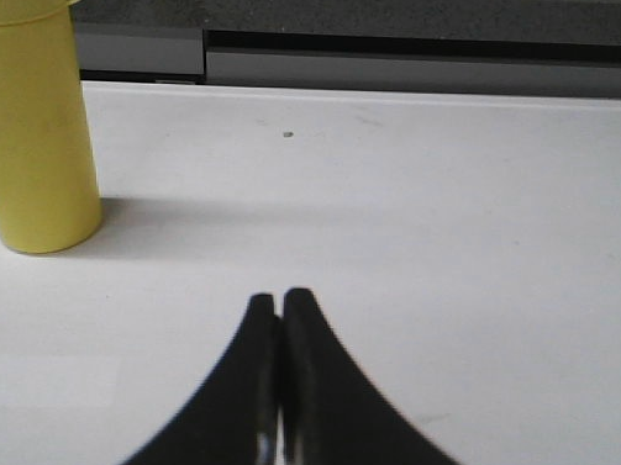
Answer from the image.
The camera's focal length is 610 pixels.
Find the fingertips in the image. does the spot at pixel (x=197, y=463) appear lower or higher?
Lower.
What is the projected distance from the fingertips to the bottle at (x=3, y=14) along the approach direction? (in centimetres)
Approximately 19.5 centimetres.
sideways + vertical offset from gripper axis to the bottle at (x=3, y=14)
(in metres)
Left by 0.134 metres / up by 0.039 metres.
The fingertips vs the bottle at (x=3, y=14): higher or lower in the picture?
Lower.
